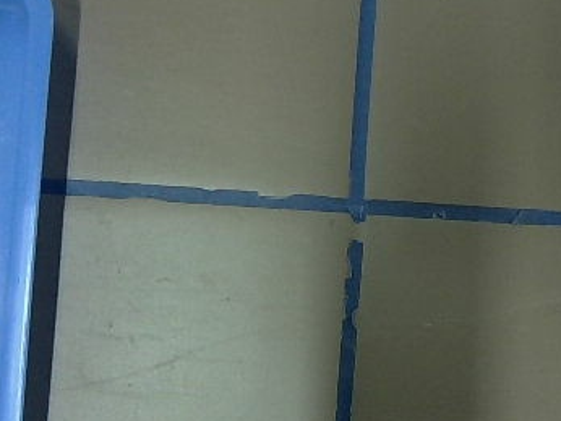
Measured point to point, the surface at column 323, row 36 and the surface at column 370, row 285 are 0.160 m apart.
The camera is separated from the surface at column 33, row 28 by 0.446 m.
The z-distance from the camera to the surface at column 370, row 285 is 0.477 m.
In this image, the depth of the surface at column 333, row 31 is roughly 0.469 m.
The z-distance from the camera to the surface at column 323, row 36 is 0.470 m.
As the crow flies, the surface at column 373, row 123 to the surface at column 222, row 15 is 0.115 m.
The range from the camera to the surface at column 253, row 91 is 0.473 m.
